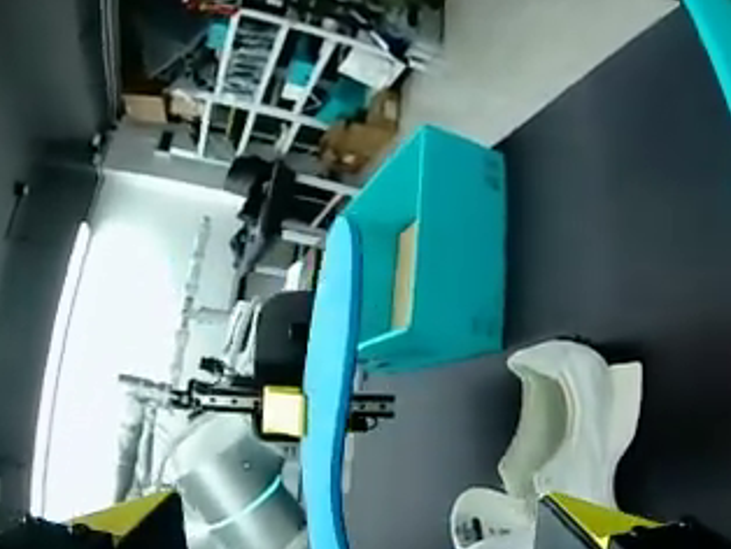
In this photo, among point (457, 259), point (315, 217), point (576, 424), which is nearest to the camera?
point (576, 424)

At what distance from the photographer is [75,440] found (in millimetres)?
4000

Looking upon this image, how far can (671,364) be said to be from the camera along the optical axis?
0.368m

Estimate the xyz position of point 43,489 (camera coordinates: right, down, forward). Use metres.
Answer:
(-3.177, 2.025, 3.688)

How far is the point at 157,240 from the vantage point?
476.1cm

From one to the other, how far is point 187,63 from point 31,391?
135.09 inches

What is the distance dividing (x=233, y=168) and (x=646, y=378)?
4854mm

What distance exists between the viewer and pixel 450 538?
60.3cm

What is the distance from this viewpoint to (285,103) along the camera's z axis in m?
4.224

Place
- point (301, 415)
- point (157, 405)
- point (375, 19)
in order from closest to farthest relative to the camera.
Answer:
point (301, 415), point (157, 405), point (375, 19)

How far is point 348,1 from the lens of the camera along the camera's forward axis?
2.989m

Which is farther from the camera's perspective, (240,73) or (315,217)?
(315,217)

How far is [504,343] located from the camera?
24.16 inches

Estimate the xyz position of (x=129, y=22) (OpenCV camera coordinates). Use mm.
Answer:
(-2210, -2455, 3823)

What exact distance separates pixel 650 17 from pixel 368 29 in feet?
7.140

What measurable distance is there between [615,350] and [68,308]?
4.981 meters

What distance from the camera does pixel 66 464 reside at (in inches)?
153.69

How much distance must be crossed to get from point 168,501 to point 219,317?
4.214 meters

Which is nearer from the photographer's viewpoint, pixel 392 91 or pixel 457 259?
pixel 457 259

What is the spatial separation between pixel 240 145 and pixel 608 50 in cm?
396.7

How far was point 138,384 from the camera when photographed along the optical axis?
1.663 metres

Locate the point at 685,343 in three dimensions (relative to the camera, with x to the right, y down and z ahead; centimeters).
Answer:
(27.8, 5.3, 35.7)

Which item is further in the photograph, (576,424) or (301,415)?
(576,424)
